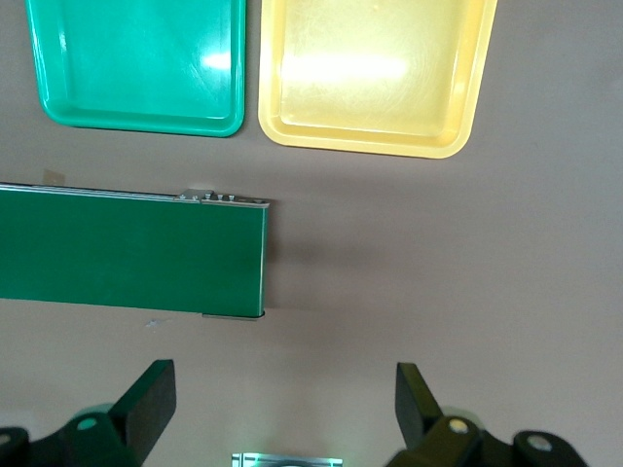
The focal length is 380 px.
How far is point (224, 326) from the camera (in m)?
0.585
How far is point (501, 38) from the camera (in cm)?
45.6
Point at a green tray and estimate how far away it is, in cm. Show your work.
Position in the image: (137, 58)
Edges: (35, 69), (244, 69)
Span in the image = 244 - 35 = 209 px
True span ~ 25.5 cm
Depth = focal length * true span / span in the image = 380 * 25.5 / 209 = 46.4 cm
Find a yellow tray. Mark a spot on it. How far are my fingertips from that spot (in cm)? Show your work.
Where the fingertips would meet: at (289, 372), depth ~ 16.4 cm
Yellow tray: at (375, 68), depth ~ 46.8 cm
Ahead = object depth - fingertip depth = 46.8 - 16.4 = 30.4 cm
Right of the fingertips ~ 8.7 cm
Down from the fingertips ~ -26.8 cm
Straight-line distance = sqrt(ahead**2 + right**2 + down**2) = sqrt(30.4**2 + 8.7**2 + (-26.8)**2) = 41.4 cm
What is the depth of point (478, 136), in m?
0.492
